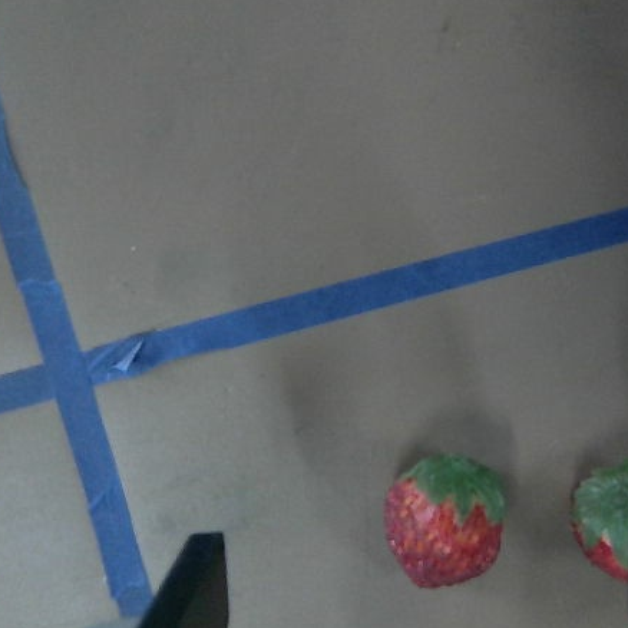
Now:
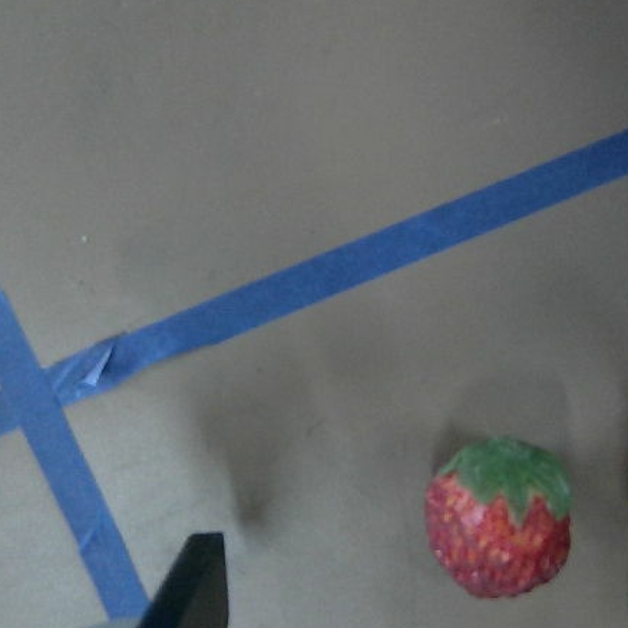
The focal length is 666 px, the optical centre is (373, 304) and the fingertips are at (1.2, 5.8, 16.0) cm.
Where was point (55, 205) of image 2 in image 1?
[113, 218]
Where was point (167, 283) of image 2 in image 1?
[196, 293]
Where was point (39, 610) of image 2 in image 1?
[47, 556]
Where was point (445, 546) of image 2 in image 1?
[399, 537]
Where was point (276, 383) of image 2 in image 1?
[274, 388]
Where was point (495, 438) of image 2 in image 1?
[450, 454]
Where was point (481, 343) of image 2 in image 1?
[447, 376]
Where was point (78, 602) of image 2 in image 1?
[81, 553]
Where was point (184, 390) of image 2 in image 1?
[198, 385]
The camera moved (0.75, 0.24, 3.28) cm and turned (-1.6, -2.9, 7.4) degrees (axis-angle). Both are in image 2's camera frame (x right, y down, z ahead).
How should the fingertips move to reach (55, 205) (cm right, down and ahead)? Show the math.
Match in image 1: (113, 218)
Lens distortion: small
Without the rotation = (113, 218) rotated by (1.6, 2.9, -7.4) degrees = (140, 232)
Disparity in x = 140 - 55 = 85 px
Pixels from centre = 140 - 373 = -233 px
Depth = (focal length * move right - pixels from centre * move ahead) / disparity = (666 * 0.75 - (-233) * 3.28) / 85 = (499.5 - (-764.24)) / 85 = 1263.74 / 85 = 14.9 cm
Right of the camera = (x - centre x) * depth / focal length = (55 - 373) * 14.9 / 666 = -7.1 cm
Down from the camera = (y - centre y) * depth / focal length = (205 - 304) * 14.9 / 666 = -2.2 cm
Offset = (right, down, depth) - fingertips = (-7.1, -2.2, 14.9) - (1.2, 5.8, 16.0) = (-8.3, -8.0, -1.1) cm
Between the fingers? no
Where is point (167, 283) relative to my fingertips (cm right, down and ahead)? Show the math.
Match in image 1: (196, 293)
Lens distortion: small
Without the rotation = (196, 293) rotated by (1.6, 2.9, -7.4) degrees = (230, 295)
Disparity in x = 230 - 167 = 63 px
Pixels from centre = 230 - 373 = -143 px
Depth = (focal length * move right - pixels from centre * move ahead) / disparity = (666 * 0.75 - (-143) * 3.28) / 63 = (499.5 - (-469.04)) / 63 = 968.54 / 63 = 15.4 cm
Right of the camera = (x - centre x) * depth / focal length = (167 - 373) * 15.4 / 666 = -4.8 cm
Down from the camera = (y - centre y) * depth / focal length = (283 - 304) * 15.4 / 666 = -0.5 cm
Offset = (right, down, depth) - fingertips = (-4.8, -0.5, 15.4) - (1.2, 5.8, 16.0) = (-6.0, -6.3, -0.6) cm
Between the fingers? no
